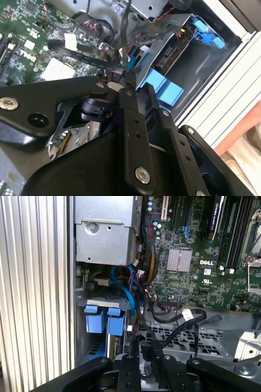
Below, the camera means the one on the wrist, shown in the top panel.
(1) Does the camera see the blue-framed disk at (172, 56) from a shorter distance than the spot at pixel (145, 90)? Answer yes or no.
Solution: No
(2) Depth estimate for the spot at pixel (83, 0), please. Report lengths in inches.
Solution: Approx. 11.7 inches
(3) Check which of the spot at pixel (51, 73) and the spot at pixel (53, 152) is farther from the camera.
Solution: The spot at pixel (53, 152)
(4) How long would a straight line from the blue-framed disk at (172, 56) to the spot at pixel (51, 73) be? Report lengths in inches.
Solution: Approx. 8.3 inches
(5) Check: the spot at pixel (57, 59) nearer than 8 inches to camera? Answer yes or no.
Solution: No
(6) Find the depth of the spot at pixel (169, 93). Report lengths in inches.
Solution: Approx. 9.1 inches
